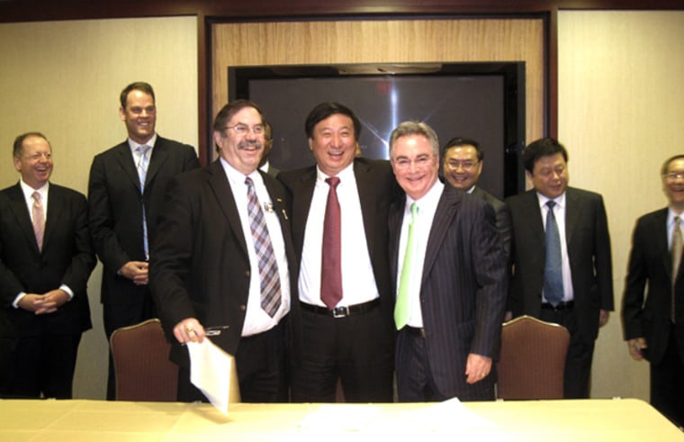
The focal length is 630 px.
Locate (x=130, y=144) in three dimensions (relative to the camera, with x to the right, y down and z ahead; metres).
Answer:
(-1.18, -0.43, 3.50)

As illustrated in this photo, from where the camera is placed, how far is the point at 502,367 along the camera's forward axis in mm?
2629

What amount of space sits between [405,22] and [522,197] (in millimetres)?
1439

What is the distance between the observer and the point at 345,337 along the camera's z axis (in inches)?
102

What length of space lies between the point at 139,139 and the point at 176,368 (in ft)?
4.74

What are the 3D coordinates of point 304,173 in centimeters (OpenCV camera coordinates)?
(-17, -21, 283)

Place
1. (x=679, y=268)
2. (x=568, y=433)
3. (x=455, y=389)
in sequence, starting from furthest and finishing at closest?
1. (x=679, y=268)
2. (x=455, y=389)
3. (x=568, y=433)

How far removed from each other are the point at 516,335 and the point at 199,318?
4.21 feet

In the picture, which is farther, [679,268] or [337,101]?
[337,101]

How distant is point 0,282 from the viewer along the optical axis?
329cm

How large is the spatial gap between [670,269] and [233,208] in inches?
85.8

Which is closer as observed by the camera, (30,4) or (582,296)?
(582,296)

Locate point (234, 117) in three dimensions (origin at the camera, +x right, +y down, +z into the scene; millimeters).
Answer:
(-436, -419, 2549)

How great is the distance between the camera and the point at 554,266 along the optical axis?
3285 mm

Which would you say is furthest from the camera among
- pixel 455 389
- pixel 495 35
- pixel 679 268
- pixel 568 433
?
pixel 495 35

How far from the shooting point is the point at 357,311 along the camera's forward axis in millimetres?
2586

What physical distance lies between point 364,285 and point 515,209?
1.20 m

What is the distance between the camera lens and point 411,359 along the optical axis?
2.43 meters

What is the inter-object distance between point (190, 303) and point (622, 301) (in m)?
2.35

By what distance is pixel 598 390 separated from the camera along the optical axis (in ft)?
13.6

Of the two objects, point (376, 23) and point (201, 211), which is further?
point (376, 23)

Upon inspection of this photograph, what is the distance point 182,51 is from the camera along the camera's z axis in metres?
4.10

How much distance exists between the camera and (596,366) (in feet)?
13.6
